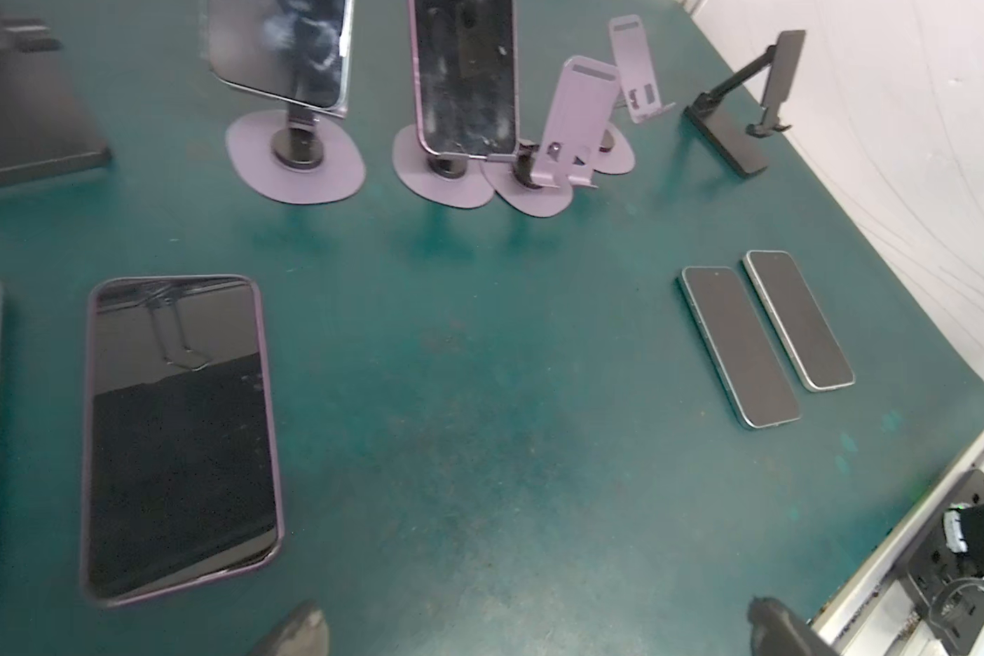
Which side should I shove the phone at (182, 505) from, left or right, so it slides out of the frame across the closer side edge?
Answer: Right
Is there more horizontal room between the phone and the right edge of the photo than between it and the left edge?
Answer: Yes
